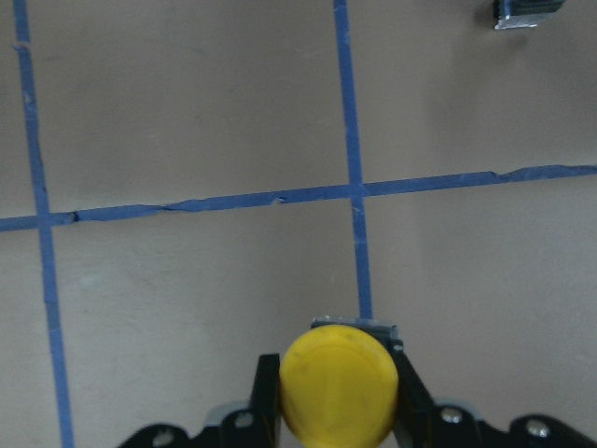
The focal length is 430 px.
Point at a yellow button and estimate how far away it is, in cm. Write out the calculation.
Position in the image: (339, 375)
Opposite edges: (281, 386), (397, 386)
Size in pixels = 397 - 281 = 116 px
Real size ~ 3.6 cm
Depth = focal length * real size / size in pixels = 430 * 3.6 / 116 = 13.3 cm
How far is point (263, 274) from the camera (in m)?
0.334
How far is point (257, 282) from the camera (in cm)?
33.4
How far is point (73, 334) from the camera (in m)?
0.335
